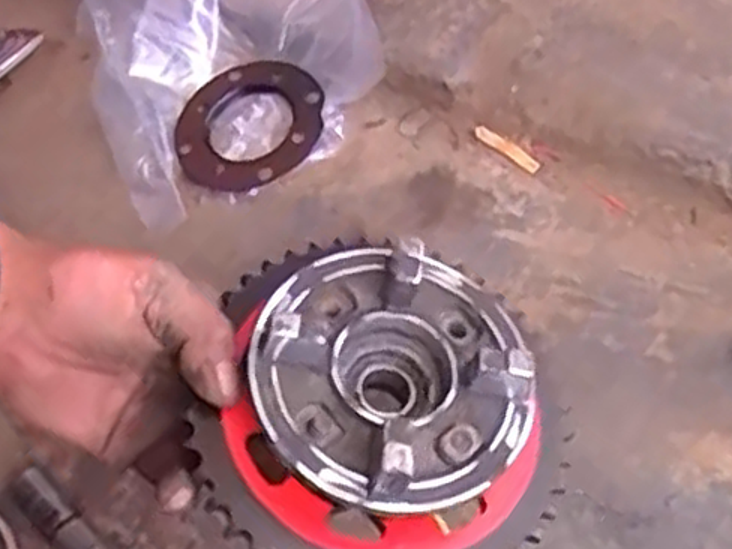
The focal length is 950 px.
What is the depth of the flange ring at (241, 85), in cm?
63.0
